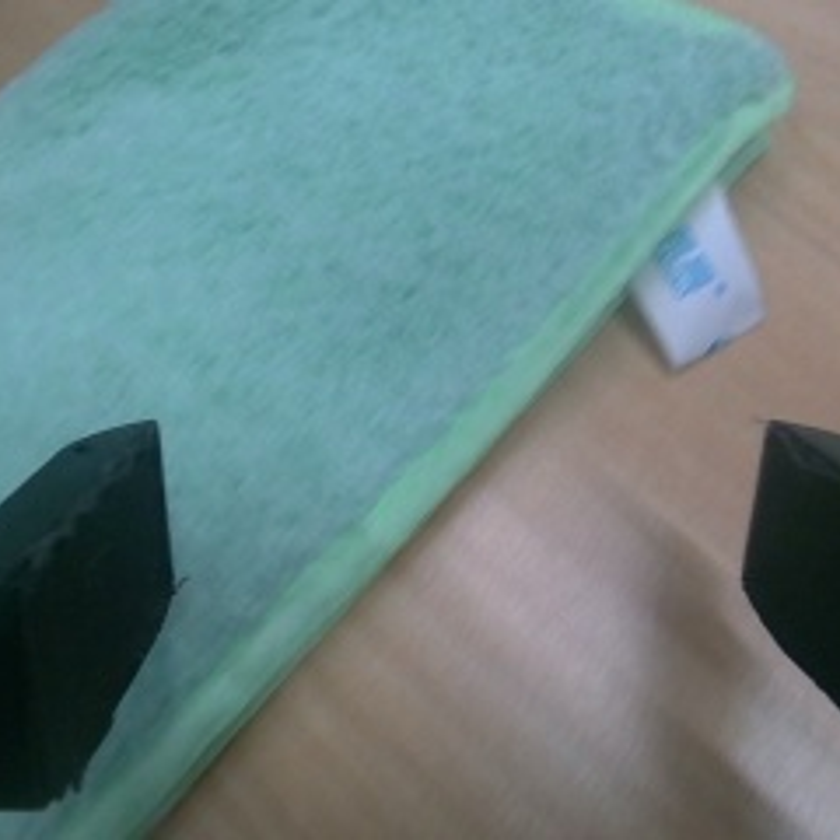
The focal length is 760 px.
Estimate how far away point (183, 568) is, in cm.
11.1
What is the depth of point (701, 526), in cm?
11.9
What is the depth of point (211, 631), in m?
0.110
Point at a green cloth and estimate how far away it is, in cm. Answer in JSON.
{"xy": [302, 215], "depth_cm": 14.1}
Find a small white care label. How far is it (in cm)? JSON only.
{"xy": [698, 295], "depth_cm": 13.1}
